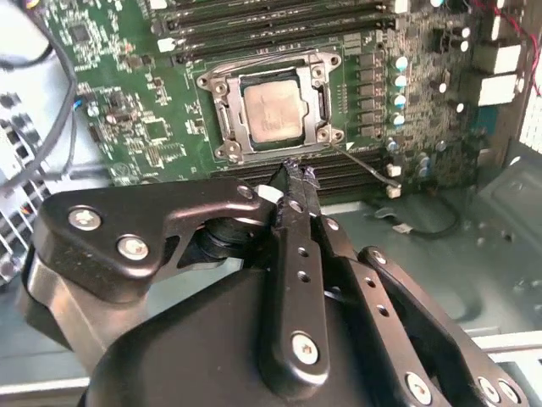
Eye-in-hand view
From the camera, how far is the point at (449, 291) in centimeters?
about 20.5 centimetres
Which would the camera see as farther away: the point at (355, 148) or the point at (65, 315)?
the point at (355, 148)
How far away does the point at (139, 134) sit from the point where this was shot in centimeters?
about 26.2 centimetres
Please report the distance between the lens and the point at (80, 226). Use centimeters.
about 6.7 centimetres
